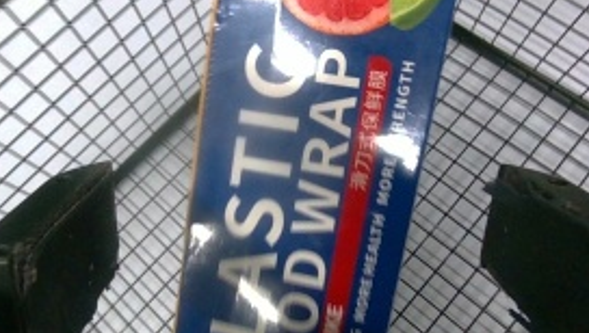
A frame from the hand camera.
- What distance is the spot at pixel 561,273 from the camera at, in centimeters? Roughly is fine. Don't use digits.
- Eight centimetres.
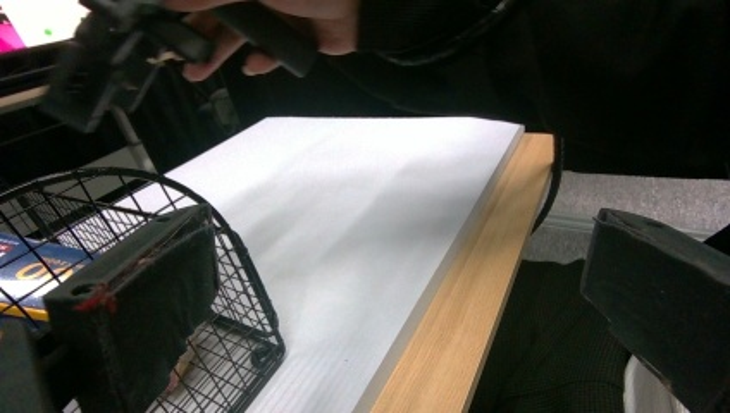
- What distance is the spot at pixel 126,343 from the camera at, in centimeters? Roughly is fine. Don't use digits.
- Six centimetres.
